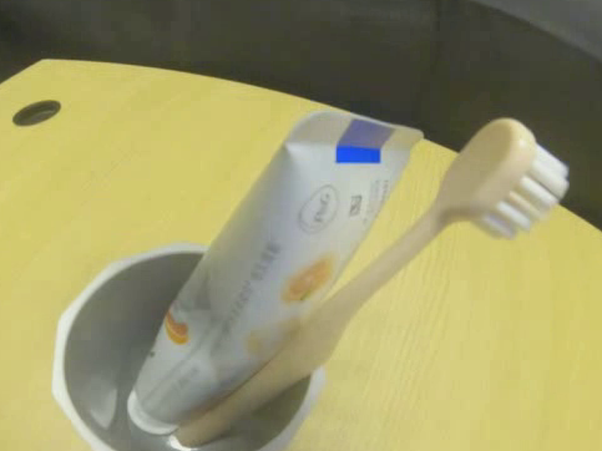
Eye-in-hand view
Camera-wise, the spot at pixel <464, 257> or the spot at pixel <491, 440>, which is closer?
The spot at pixel <491, 440>.
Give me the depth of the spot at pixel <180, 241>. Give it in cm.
26.7 cm.
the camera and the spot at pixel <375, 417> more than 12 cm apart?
Yes.
